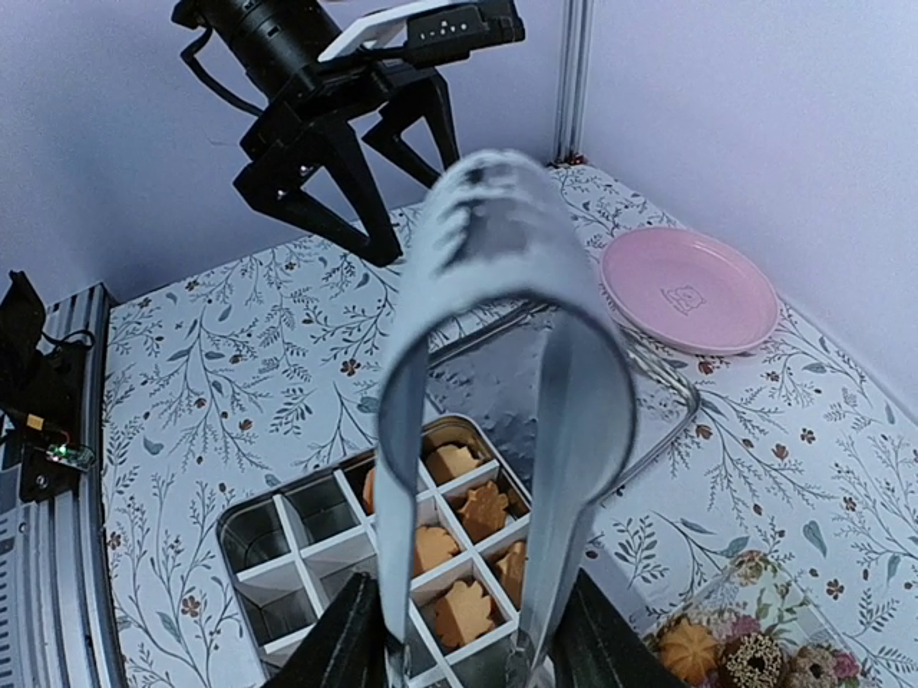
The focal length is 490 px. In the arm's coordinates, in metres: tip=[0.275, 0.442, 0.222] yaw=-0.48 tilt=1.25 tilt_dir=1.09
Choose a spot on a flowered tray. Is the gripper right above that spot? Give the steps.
Flowered tray: pixel (753, 598)
Going straight down, the gripper lands at: (473, 687)
Offset right in the picture ≈ 0.193 m
Offset up in the picture ≈ 0.034 m
Picture right, in the arm's axes = (cos(yaw), sin(yaw)) = (cos(-0.48), sin(-0.48)) = (0.887, -0.462)
Picture up, in the arm's axes = (-sin(yaw), cos(yaw)) = (0.462, 0.887)
Move = offset right × picture right + offset up × picture up = 0.193 × (0.887, -0.462) + 0.034 × (0.462, 0.887) = (0.187, -0.059) m
Target = tip + move = (0.275, 0.442) + (0.187, -0.059) = (0.462, 0.383) m
Distance to move = √(0.187² + (-0.059)²) = 0.196 m
Lined up (within 0.02 m)? 0.196 ≥ 0.02, so no
